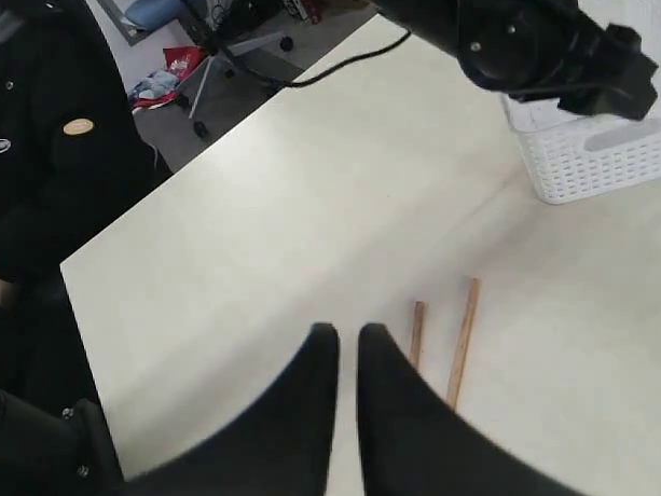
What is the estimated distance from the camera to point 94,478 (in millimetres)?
469

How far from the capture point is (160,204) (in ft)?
2.438

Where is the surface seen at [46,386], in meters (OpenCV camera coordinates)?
(-0.454, 0.221, 0.872)

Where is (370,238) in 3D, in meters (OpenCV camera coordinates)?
(0.039, -0.009, 0.524)

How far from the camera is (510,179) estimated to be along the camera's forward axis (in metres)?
0.492

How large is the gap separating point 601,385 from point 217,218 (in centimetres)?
46.0

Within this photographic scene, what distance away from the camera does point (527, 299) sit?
41.2cm

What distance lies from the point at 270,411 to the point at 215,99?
2652 mm

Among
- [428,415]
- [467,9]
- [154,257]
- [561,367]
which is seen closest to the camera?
[428,415]

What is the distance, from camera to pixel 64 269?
0.744m

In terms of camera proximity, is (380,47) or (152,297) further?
(380,47)

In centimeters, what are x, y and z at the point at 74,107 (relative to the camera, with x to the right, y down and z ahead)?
(-42.2, -23.3, 88.0)

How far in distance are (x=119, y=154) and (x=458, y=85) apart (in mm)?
604

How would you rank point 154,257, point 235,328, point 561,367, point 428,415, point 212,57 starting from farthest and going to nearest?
point 212,57 > point 154,257 > point 235,328 > point 561,367 > point 428,415

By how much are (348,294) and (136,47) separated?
2787 mm

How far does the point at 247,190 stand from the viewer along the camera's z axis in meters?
0.671

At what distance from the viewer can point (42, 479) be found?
0.444m

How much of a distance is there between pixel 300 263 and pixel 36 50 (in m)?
0.665

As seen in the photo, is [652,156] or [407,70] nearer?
[652,156]

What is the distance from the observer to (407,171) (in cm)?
56.1

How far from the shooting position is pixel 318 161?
2.105 feet

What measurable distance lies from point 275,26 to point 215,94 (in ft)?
1.782

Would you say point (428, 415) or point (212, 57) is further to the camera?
point (212, 57)
